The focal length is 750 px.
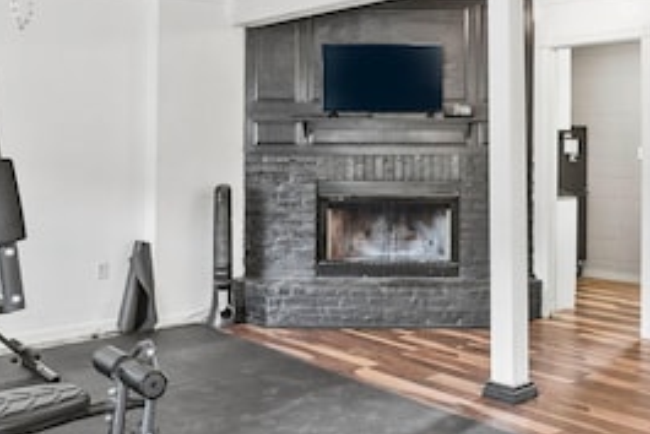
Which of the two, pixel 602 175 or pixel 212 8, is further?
pixel 602 175

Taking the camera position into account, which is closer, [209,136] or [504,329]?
[504,329]

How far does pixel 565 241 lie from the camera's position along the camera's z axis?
19.3 ft

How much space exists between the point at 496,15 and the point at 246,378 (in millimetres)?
2488

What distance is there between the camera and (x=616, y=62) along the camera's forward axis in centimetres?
721

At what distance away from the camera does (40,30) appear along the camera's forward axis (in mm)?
5317

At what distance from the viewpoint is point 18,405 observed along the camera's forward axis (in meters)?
2.77

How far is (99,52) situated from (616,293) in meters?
4.75

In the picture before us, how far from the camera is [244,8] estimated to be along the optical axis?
228 inches

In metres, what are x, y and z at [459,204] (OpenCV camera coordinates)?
(1.03, -0.10, 5.48)

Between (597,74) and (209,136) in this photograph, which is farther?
(597,74)

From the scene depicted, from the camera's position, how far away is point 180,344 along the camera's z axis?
17.5ft

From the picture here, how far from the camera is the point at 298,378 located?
443 cm

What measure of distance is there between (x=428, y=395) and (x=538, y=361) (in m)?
0.92

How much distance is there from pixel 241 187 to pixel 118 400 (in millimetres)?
3401

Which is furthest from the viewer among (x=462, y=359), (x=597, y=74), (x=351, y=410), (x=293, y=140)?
(x=597, y=74)

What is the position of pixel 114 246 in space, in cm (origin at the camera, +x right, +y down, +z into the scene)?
(-148, 20, 572)

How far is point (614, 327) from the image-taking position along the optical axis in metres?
5.30

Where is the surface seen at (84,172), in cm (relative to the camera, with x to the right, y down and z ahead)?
(-164, -33, 556)

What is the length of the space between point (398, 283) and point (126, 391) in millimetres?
3009

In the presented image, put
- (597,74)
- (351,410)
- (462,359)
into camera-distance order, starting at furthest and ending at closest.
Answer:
1. (597,74)
2. (462,359)
3. (351,410)

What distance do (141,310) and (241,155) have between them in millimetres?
1399

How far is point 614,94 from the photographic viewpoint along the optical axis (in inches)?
286
